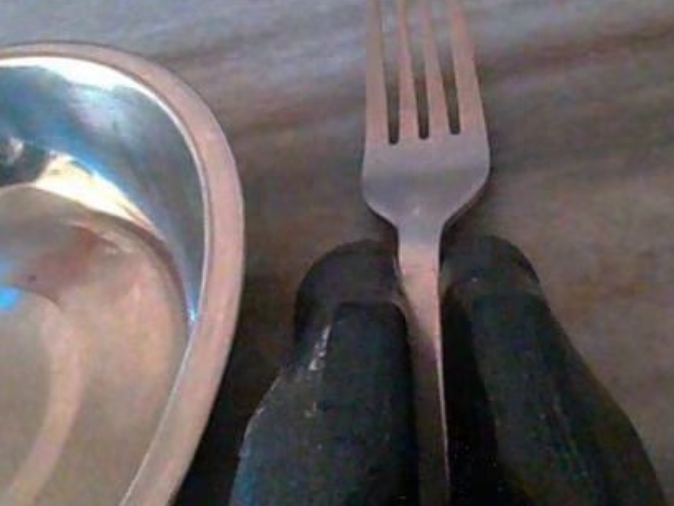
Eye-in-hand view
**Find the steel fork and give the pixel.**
(419, 127)

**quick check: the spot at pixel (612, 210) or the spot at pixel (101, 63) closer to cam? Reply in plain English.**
That's the spot at pixel (612, 210).

